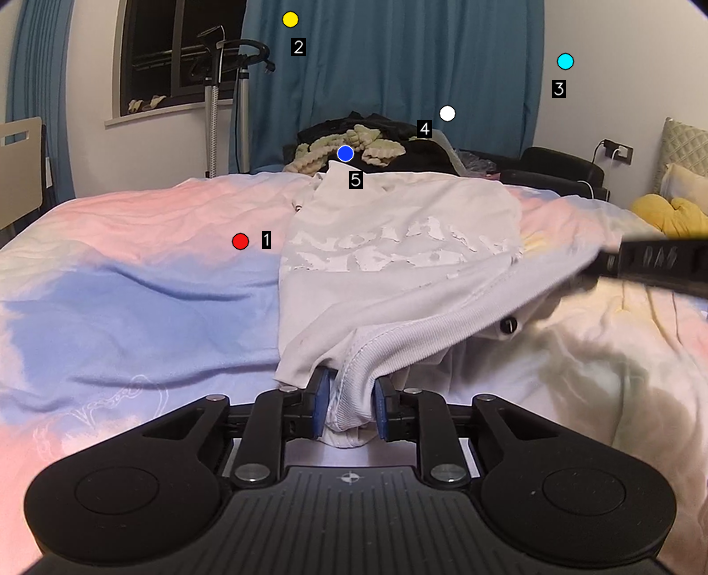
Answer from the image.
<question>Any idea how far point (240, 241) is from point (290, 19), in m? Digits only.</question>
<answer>1.47</answer>
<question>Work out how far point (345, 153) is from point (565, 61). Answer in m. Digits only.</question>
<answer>1.48</answer>
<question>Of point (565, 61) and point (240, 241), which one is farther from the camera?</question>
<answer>point (565, 61)</answer>
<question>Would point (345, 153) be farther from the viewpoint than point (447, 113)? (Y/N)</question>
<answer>N.</answer>
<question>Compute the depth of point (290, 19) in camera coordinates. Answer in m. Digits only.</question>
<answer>1.15</answer>
